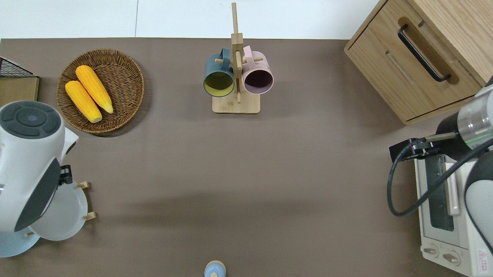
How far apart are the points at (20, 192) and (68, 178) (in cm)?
26.3
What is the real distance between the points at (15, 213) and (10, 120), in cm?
11.9
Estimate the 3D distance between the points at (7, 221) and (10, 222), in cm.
0.4
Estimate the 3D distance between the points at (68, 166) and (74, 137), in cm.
9.6
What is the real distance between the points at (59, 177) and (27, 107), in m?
0.30
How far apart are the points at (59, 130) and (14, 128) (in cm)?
5.3
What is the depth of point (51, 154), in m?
0.39
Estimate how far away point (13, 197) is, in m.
0.34
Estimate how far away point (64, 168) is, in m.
0.57
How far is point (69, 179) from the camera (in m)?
0.59
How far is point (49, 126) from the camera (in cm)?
36.9
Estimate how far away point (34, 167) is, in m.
0.36
